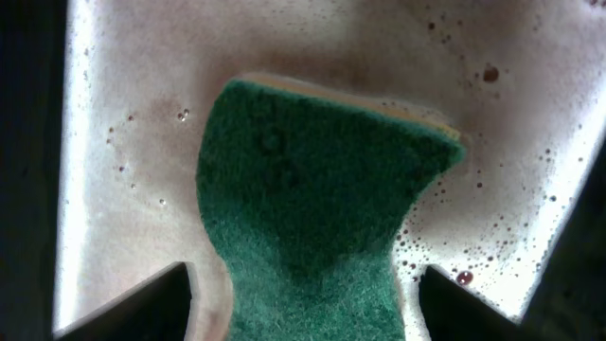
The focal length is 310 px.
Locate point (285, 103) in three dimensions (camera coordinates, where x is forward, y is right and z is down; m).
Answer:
(0.079, -0.005, -0.017)

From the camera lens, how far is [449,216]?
4.30 inches

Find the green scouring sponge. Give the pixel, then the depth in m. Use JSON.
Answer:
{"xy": [322, 190], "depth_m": 0.084}

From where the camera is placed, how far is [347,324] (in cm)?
9.7

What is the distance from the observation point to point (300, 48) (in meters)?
0.098

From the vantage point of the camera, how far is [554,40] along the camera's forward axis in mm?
94

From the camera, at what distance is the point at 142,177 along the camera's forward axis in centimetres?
10.9

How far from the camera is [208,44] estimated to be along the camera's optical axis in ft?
0.321

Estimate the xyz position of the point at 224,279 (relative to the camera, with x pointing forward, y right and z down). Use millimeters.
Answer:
(118, -31, 42)

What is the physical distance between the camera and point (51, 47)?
3.92 inches

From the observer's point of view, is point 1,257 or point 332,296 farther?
point 1,257

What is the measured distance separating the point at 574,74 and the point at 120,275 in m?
0.174

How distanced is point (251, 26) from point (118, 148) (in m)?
0.062

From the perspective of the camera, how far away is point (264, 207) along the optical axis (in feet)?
0.280

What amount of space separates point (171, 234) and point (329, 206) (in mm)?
65

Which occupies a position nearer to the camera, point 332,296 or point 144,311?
point 144,311

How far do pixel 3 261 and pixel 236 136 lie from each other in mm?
114
